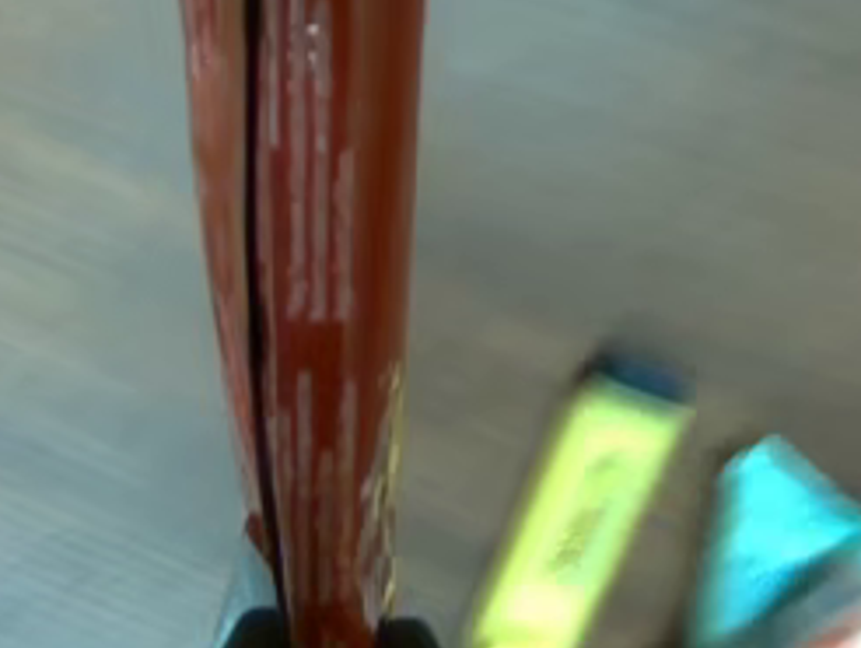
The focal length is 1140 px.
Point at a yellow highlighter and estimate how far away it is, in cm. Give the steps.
Pixel: (614, 443)
Edge pixels: (512, 531), (610, 578)
Size in the image = sqrt((610 - 512)**2 + (578 - 531)**2) = 109 px
True size ~ 2.7 cm
Depth = focal length * true size / size in the image = 1140 * 2.7 / 109 = 28.2 cm
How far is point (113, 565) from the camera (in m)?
0.288
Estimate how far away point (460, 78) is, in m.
0.260
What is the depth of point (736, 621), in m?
0.273
